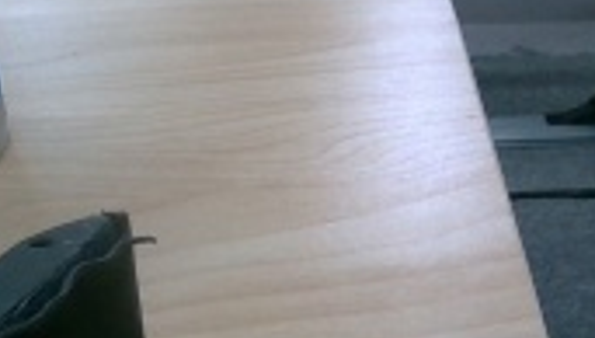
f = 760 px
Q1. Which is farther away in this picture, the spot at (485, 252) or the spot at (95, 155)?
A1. The spot at (95, 155), I'd say.

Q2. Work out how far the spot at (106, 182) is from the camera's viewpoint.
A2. It's roughly 0.237 meters from the lens.

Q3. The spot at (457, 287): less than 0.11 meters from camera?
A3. No

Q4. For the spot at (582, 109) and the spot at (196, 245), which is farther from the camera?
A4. The spot at (582, 109) is further.

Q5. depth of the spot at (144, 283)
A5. 0.200 meters.

